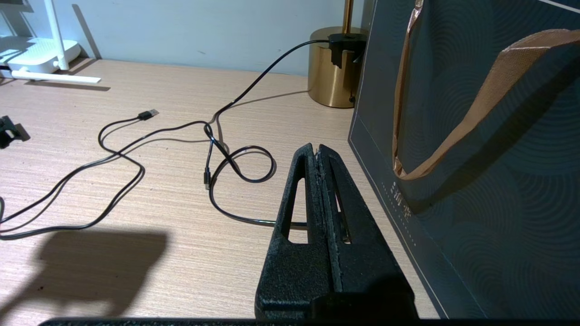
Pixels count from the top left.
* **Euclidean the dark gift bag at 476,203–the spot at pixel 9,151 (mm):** 584
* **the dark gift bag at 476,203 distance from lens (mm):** 213
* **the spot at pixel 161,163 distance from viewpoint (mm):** 408
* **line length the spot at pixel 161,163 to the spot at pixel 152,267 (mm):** 159
